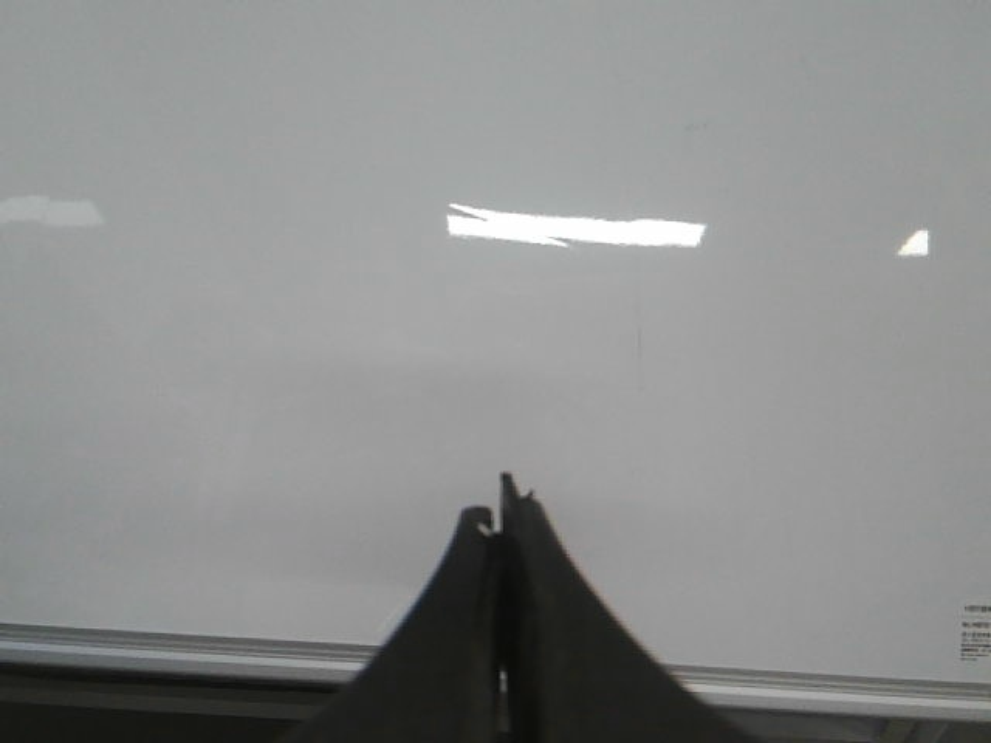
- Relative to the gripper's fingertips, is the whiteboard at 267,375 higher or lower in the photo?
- The whiteboard at 267,375 is higher in the photo.
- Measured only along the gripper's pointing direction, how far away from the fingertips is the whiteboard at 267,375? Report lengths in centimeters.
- 23.1 cm.
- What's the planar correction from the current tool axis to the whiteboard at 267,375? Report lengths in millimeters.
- It's 109 mm left and 63 mm down in the gripper's frame.
